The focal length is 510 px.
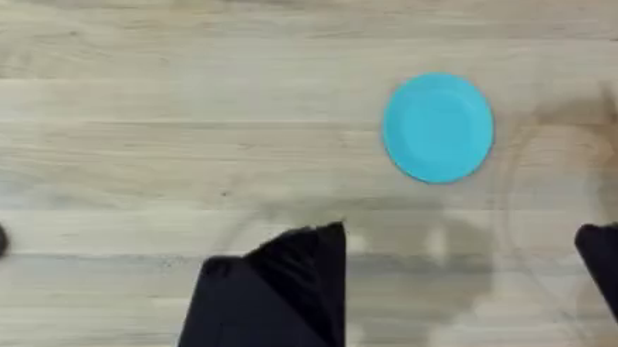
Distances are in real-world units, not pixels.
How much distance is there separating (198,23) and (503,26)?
0.325 m

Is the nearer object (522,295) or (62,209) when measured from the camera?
(522,295)

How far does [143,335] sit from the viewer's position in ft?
1.748

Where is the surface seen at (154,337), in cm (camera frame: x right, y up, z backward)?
(-15.8, -16.9, -53.2)

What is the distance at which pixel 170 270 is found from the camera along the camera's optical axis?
1.767 ft

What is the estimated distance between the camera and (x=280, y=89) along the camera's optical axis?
55.2 centimetres

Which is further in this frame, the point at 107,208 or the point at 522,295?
the point at 107,208

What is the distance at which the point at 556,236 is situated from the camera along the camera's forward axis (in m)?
0.517

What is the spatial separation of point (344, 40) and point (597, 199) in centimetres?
31.5

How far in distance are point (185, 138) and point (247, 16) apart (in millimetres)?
147

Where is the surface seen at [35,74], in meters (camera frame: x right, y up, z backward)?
(-0.286, 0.104, -0.570)

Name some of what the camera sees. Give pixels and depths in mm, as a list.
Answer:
- round flat turquoise-blue plastic plate (436, 129): 533 mm

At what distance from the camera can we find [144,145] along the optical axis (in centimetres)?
55.5

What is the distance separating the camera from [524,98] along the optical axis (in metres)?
0.535

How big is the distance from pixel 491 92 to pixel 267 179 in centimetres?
25.5

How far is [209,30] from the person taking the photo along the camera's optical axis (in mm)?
564

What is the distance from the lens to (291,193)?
0.539 meters
